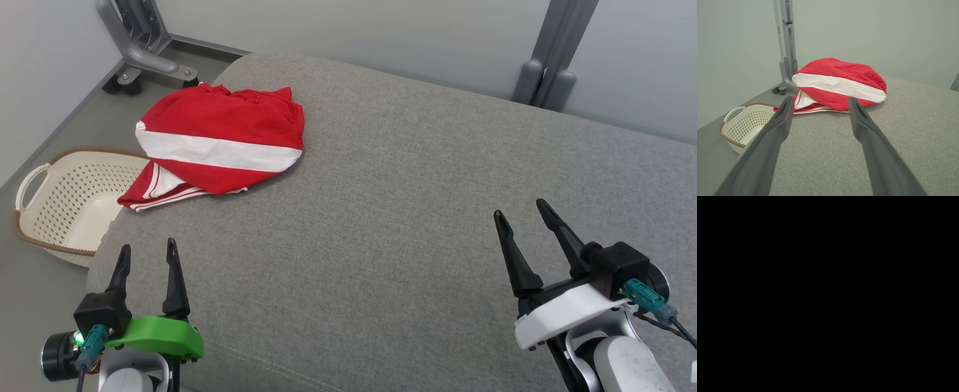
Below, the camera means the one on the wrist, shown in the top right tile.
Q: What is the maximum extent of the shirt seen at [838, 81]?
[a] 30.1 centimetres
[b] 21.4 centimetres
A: [b]
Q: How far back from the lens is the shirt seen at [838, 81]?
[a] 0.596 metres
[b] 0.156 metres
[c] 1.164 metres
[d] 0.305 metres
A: [d]
